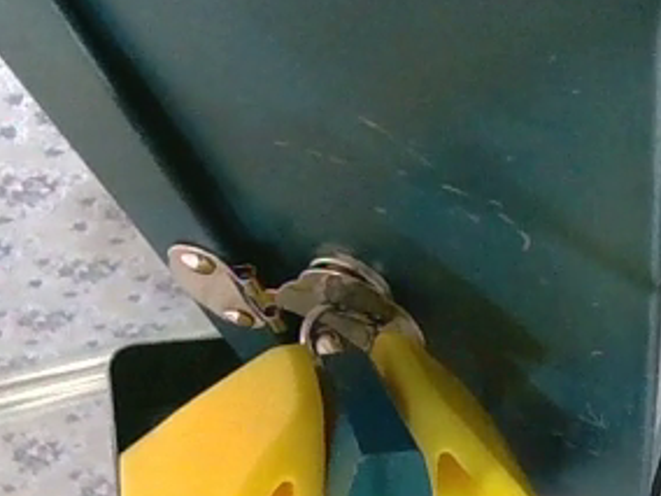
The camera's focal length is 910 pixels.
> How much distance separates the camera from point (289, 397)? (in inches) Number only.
4.3
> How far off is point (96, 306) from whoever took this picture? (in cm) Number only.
83.1
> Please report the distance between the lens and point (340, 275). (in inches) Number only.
5.0
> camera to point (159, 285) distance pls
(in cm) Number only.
82.2
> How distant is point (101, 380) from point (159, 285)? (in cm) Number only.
13.5
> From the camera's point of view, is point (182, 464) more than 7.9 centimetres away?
yes
